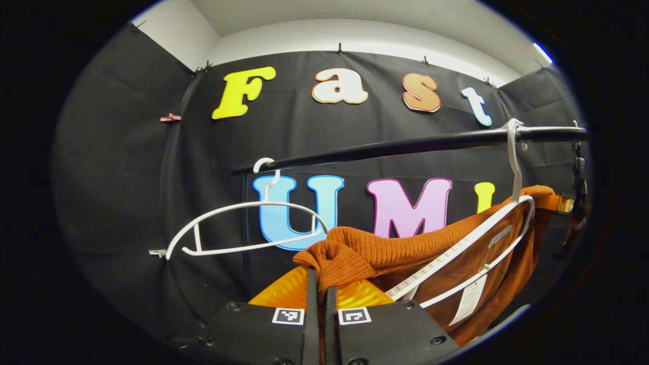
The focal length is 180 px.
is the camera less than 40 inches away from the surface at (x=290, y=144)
Yep
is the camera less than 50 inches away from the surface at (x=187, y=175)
Yep
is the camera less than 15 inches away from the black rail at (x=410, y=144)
Yep
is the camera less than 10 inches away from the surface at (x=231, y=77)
Nope
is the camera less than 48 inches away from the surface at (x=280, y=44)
Yep
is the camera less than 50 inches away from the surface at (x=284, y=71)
Yep
